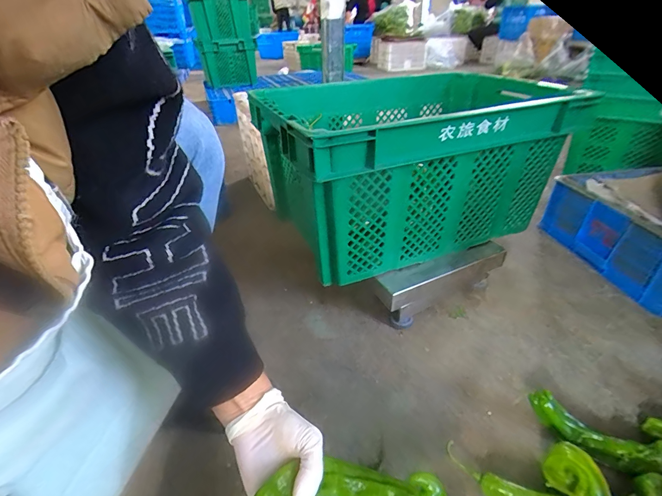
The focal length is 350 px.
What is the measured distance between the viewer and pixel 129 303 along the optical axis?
30.6cm

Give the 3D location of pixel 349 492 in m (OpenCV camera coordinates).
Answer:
(0.017, 0.228, 0.327)

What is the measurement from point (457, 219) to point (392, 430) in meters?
0.41

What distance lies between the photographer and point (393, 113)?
0.93m

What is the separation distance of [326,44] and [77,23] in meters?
0.83

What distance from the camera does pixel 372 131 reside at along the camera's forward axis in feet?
1.62

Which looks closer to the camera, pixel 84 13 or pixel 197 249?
pixel 84 13

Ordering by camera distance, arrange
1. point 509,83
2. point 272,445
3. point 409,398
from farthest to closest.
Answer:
1. point 509,83
2. point 409,398
3. point 272,445

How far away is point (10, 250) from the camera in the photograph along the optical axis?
132 mm

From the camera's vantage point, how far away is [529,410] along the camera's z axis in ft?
1.82

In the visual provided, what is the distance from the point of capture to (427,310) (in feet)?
2.48

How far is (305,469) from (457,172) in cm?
51.9

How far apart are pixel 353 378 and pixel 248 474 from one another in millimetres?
313

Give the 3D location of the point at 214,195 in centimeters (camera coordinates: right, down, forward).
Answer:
(-15.4, -6.8, 46.0)

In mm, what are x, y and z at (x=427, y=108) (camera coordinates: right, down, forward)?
(269, -388, 972)

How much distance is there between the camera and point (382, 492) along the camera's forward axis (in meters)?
0.33

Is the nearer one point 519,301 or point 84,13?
point 84,13

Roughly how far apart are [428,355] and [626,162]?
136.6 cm

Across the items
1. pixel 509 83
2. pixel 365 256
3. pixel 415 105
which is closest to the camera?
pixel 365 256

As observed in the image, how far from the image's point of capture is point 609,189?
34.21 inches

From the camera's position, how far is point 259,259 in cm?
94.6

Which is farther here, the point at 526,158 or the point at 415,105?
the point at 415,105

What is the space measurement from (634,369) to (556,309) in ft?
0.57
